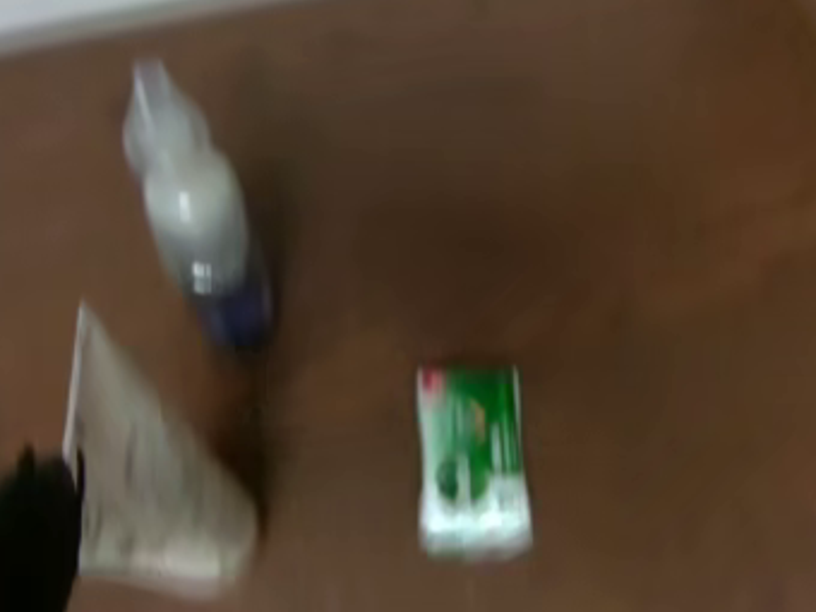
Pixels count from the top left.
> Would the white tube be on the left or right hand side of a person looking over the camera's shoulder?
Left.
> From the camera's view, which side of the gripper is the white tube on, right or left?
Left.
